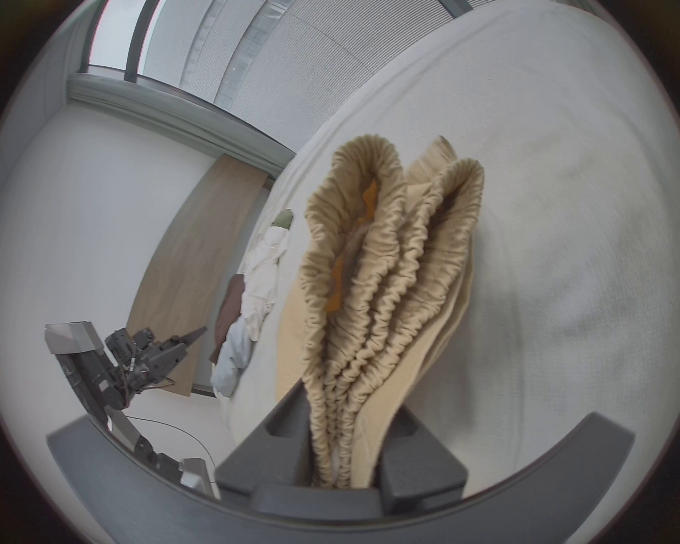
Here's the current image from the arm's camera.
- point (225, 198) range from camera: 101.5 cm
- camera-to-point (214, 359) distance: 44.1 cm
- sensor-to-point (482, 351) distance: 8.4 cm
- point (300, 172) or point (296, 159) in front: point (300, 172)
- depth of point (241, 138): 95.3 cm
